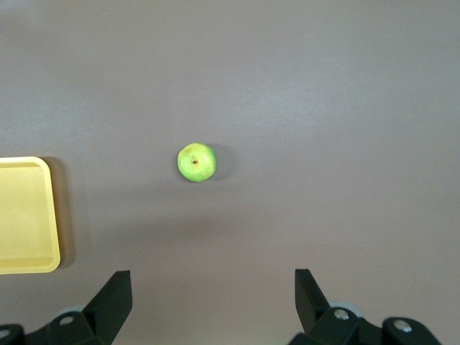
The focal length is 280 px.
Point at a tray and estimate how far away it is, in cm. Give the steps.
Location: (25, 215)
Endpoints: (30, 157), (30, 272)
Size in pixels = 272 - 157 = 115 px
True size ≈ 26.3 cm
Distance = focal length * true size / size in pixels = 280 * 26.3 / 115 = 64.0 cm
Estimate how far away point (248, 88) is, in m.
0.59
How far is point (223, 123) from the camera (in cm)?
60.4
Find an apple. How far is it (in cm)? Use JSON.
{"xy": [195, 161], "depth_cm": 54.9}
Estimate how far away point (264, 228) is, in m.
0.63
